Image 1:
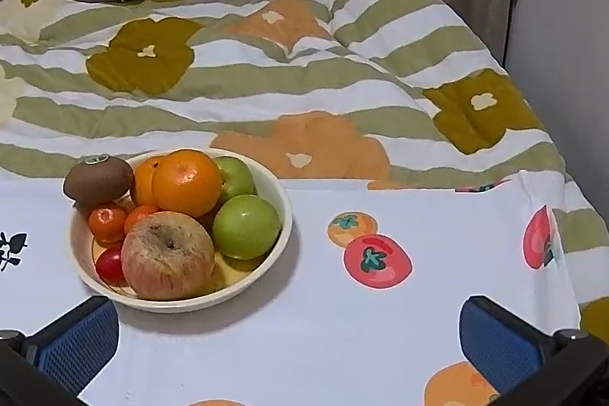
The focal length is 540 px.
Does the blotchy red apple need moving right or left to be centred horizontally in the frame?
Right.
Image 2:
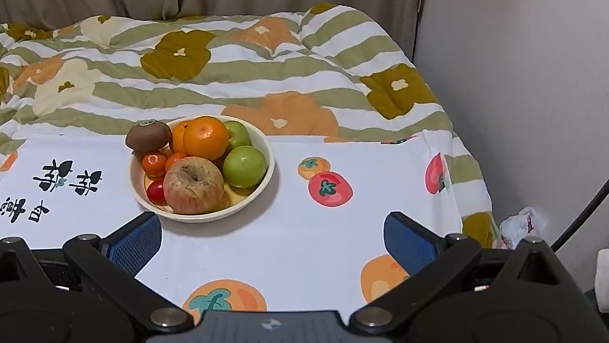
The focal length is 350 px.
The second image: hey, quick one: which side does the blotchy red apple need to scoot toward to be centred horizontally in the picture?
Right.
